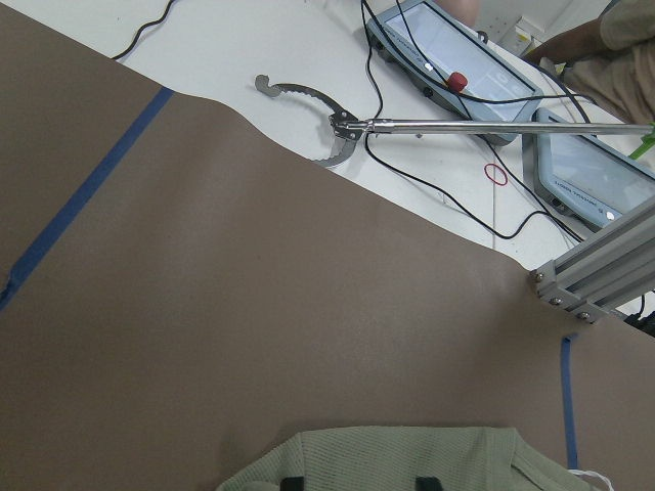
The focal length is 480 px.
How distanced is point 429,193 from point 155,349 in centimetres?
44.8

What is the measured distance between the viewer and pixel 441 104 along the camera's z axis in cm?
75.0

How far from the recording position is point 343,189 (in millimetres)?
412

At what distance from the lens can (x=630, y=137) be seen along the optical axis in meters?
0.995

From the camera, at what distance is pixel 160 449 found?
0.250 metres

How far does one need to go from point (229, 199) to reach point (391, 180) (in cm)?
30.7

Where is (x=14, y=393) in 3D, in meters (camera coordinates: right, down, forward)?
(-0.157, 0.073, 0.237)

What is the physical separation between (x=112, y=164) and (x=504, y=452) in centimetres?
34.1

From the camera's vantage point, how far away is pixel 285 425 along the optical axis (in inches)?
11.20

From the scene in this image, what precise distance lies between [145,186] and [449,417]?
268 mm

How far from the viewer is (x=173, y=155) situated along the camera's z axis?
35.6 centimetres

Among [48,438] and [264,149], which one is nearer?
[48,438]

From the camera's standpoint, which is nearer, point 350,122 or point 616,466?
point 616,466

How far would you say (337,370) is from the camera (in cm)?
31.8

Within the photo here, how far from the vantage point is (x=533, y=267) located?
64.1cm

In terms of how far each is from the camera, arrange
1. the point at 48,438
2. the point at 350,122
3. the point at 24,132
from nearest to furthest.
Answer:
the point at 48,438 → the point at 24,132 → the point at 350,122

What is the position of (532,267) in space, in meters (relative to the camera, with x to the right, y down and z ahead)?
(0.275, 0.026, 0.640)

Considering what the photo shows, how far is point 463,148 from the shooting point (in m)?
0.724

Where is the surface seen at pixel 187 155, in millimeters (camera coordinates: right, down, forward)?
(-106, -70, 361)

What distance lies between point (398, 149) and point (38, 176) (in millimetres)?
461

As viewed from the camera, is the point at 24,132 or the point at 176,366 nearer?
the point at 176,366

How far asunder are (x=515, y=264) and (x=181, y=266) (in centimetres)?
30.6

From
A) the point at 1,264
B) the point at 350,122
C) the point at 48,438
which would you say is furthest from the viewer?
the point at 350,122
